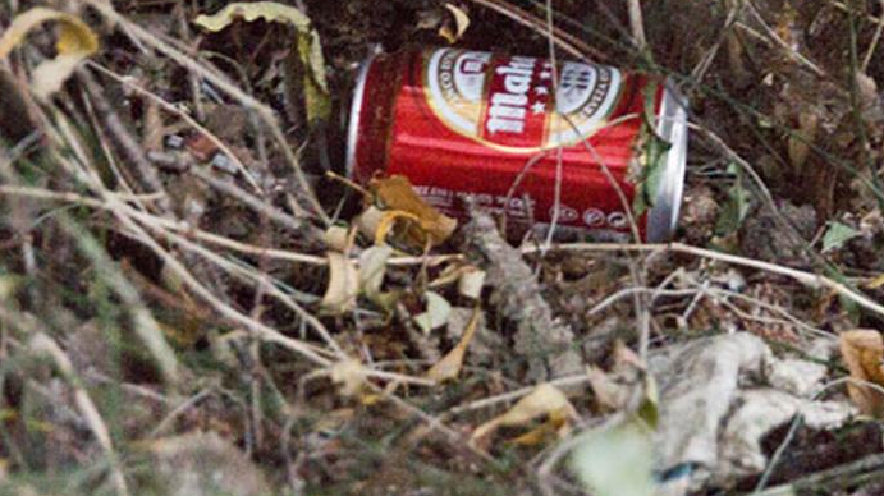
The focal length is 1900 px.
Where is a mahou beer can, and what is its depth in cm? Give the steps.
Location: (525, 141)
Opposite edges: (348, 105), (683, 171)
Apparent size = sqrt((683 - 348)^2 + (171 - 105)^2) = 341 px
Actual size: about 12.0 cm
Distance = focal length * actual size / apparent size = 1900 * 12.0 / 341 = 66.9 cm
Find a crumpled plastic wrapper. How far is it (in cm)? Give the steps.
Location: (732, 407)
Opposite edges: (653, 442), (827, 366)
Apparent size = sqrt((827 - 653)^2 + (442 - 366)^2) = 190 px
Actual size: about 5.8 cm
Distance = focal length * actual size / apparent size = 1900 * 5.8 / 190 = 58.0 cm
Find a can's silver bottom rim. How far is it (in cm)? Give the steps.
Location: (668, 166)
Opposite edges: (660, 240), (673, 85)
Apparent size = sqrt((673 - 660)^2 + (240 - 85)^2) = 156 px
Actual size: about 5.5 cm
Distance = focal length * actual size / apparent size = 1900 * 5.5 / 156 = 67.0 cm
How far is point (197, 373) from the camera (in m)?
0.553
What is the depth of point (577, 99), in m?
0.672
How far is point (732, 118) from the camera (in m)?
0.741
